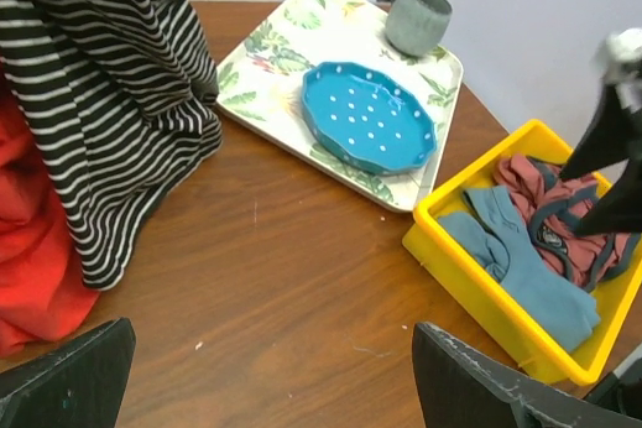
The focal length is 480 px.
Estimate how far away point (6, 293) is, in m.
0.308
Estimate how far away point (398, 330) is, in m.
0.491
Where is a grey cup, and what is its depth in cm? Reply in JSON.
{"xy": [419, 15], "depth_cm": 74.4}
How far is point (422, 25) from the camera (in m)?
0.753
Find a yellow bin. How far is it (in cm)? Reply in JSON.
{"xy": [535, 351], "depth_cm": 49.1}
